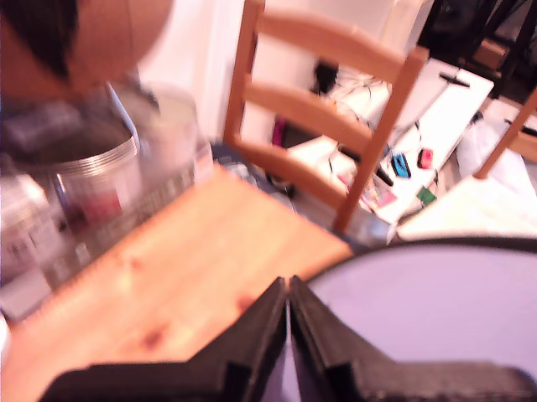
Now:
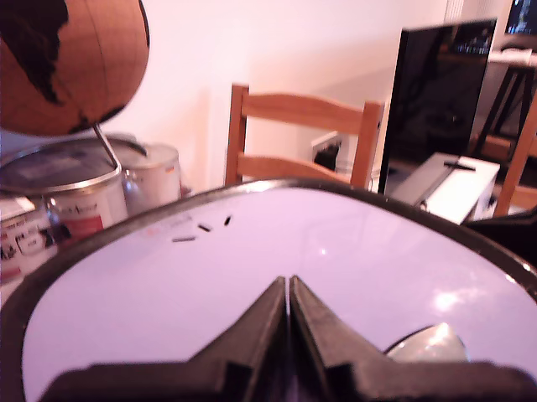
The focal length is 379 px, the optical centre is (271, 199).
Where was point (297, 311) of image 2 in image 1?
on the gripper
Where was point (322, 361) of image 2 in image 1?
on the gripper
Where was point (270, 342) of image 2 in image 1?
on the gripper
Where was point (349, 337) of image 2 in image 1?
on the gripper
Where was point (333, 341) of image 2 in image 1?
on the gripper
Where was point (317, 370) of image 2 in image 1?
on the gripper
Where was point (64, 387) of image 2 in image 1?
on the gripper
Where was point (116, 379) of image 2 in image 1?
on the gripper
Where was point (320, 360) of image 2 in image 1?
on the gripper
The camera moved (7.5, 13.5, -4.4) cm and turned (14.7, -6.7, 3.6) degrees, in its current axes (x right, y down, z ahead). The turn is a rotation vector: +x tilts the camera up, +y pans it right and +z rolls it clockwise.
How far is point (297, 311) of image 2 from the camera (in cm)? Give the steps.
Match in image 1: it moves with the camera, so can't triangulate
Estimated depth: about 10.5 cm
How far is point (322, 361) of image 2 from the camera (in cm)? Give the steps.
Match in image 1: it moves with the camera, so can't triangulate
Estimated depth: about 7.8 cm
